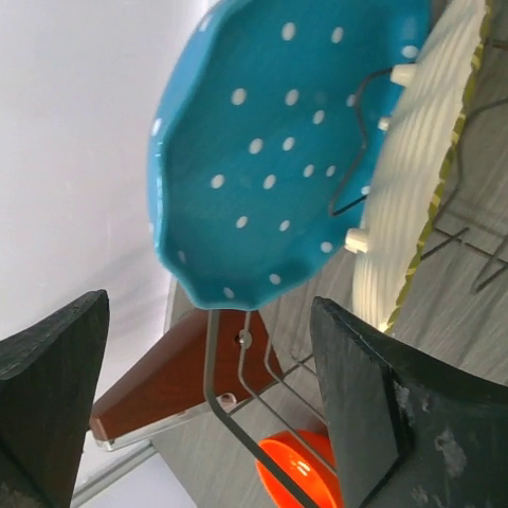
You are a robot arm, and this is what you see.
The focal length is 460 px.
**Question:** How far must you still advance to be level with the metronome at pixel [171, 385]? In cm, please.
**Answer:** about 10.5 centimetres

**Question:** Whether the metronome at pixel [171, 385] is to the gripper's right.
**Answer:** no

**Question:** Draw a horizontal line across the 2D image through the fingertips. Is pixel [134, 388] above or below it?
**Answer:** below

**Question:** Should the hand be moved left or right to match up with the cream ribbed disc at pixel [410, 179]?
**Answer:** right

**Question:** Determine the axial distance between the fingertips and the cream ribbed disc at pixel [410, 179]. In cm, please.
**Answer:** about 3.6 centimetres

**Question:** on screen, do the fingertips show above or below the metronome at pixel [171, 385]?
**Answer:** above

